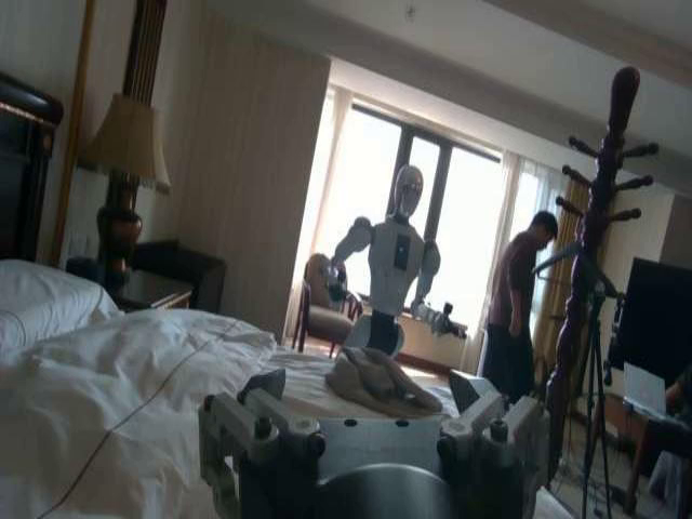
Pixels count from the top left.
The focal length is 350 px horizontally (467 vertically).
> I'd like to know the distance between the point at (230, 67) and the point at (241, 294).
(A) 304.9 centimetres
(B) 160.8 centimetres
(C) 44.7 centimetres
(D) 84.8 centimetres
B
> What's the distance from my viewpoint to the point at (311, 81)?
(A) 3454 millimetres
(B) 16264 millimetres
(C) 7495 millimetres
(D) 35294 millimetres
A
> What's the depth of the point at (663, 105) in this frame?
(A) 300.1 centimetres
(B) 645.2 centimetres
A
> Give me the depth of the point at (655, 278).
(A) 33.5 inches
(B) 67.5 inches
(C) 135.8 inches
C
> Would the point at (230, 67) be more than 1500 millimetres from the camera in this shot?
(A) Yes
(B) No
A
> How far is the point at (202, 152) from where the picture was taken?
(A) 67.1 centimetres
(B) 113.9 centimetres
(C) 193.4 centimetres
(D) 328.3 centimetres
D
